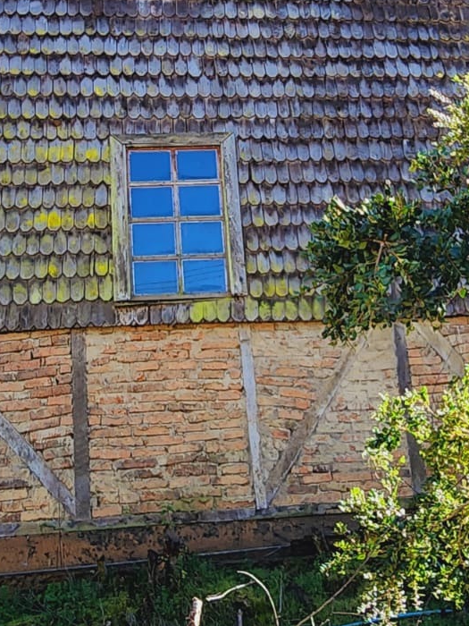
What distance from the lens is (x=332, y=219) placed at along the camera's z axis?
637cm

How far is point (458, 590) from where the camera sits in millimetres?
5900

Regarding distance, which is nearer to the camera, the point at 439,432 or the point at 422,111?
the point at 439,432

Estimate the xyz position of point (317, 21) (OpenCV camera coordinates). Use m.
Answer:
(0.80, -2.80, 9.81)

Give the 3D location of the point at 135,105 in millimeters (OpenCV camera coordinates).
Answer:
(-895, -1869, 9254)

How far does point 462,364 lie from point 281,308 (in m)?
1.65

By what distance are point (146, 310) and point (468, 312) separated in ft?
9.22

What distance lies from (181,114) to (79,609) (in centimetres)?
422

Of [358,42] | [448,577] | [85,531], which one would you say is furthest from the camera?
[358,42]

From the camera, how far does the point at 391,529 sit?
6.02 m

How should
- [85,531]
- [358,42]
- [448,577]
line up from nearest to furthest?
1. [448,577]
2. [85,531]
3. [358,42]

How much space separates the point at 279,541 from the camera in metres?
8.51

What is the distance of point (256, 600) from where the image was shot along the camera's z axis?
7791 mm

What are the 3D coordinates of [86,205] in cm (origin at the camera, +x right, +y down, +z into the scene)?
(-127, -92, 888)

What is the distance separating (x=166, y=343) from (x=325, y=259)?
269cm

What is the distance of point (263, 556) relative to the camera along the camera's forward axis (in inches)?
332

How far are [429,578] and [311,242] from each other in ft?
6.66

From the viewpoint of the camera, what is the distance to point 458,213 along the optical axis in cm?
629

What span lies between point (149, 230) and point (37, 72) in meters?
1.78

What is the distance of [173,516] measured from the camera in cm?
844

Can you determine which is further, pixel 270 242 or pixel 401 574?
pixel 270 242

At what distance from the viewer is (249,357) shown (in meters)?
8.81

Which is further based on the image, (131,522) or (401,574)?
(131,522)
